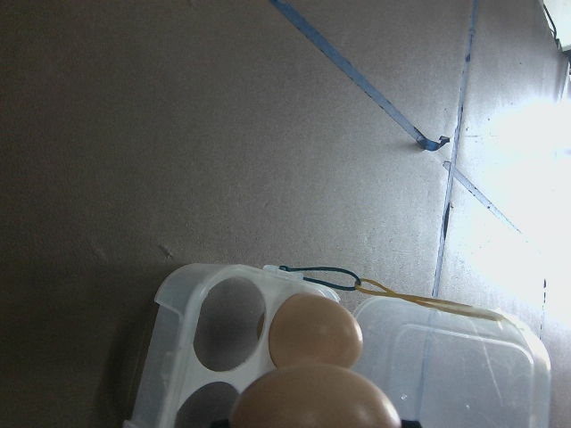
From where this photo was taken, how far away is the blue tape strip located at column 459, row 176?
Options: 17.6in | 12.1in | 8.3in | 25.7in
17.6in
